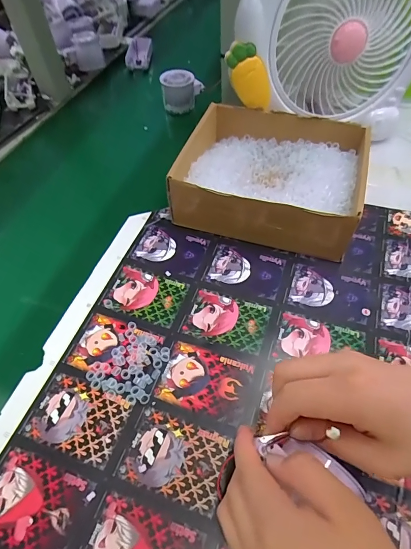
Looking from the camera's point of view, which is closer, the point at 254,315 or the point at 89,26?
the point at 254,315

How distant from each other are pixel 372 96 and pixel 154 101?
37.9cm

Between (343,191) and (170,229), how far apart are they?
0.207m

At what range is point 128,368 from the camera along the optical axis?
1.060ft

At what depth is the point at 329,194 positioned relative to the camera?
0.396 metres

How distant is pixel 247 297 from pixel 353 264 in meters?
0.129

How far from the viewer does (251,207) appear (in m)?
0.364

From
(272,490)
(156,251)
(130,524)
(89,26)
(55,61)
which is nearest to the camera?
(272,490)

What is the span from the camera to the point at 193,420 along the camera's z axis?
297mm

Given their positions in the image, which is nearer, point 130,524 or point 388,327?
point 130,524

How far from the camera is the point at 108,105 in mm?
772

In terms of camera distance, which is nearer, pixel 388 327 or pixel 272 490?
pixel 272 490

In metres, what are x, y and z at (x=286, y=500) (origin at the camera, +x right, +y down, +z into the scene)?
(0.046, 0.129, 0.197)

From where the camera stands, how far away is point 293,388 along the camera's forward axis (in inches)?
8.87

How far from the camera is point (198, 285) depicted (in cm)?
37.9

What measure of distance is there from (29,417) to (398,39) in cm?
59.5

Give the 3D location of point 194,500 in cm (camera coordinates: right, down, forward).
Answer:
(-0.8, 17.2, 26.4)

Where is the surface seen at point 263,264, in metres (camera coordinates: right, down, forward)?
(0.067, -0.012, 0.394)

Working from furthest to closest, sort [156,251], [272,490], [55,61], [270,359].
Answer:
[55,61], [156,251], [270,359], [272,490]

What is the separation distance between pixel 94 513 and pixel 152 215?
0.311m

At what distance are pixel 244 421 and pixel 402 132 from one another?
47.9cm

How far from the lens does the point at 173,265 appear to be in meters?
0.396

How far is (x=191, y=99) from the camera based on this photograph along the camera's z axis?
610 mm
